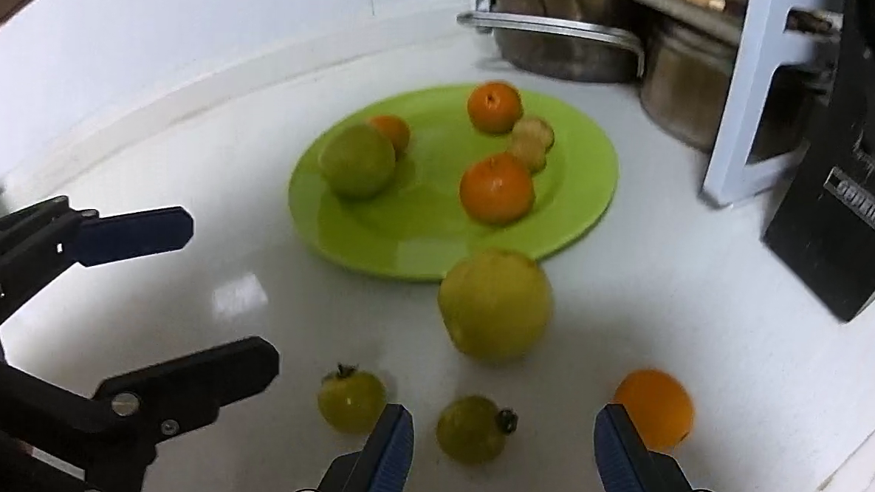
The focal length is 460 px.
Question: the large yellow-green fruit near x=495, y=298 how wide
Use cm.
Answer: roughly 4.9 cm

Question: Camera-wise, the green plate near x=413, y=232 or the large yellow-green fruit near x=495, y=298, which is closer?
Answer: the large yellow-green fruit

